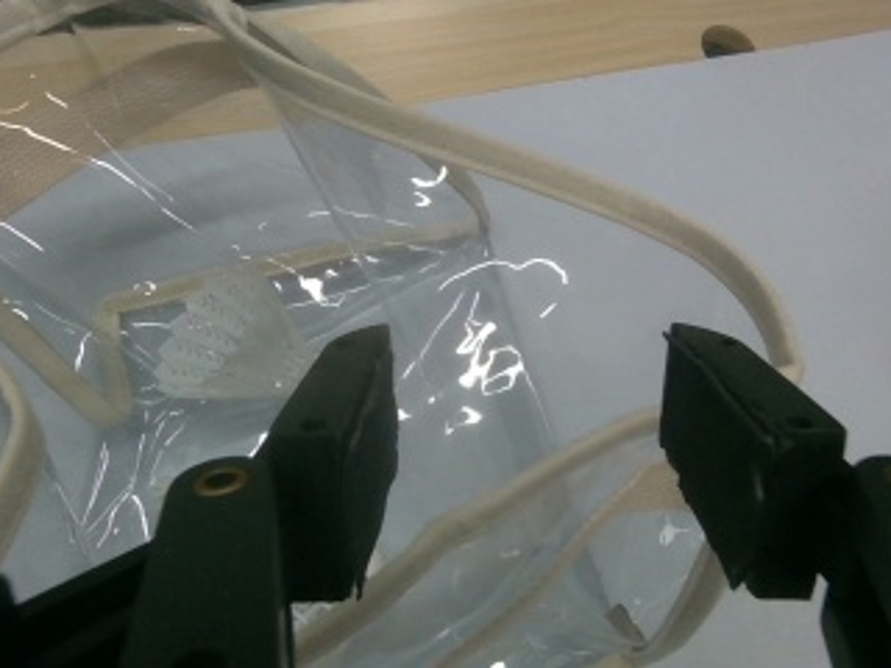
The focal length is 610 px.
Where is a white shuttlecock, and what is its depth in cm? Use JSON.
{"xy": [235, 354], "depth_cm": 27.0}
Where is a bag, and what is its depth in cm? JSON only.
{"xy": [160, 246], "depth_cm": 31.1}
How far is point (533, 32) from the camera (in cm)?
43.6
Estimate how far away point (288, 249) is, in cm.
32.4
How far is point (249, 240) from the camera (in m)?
0.321
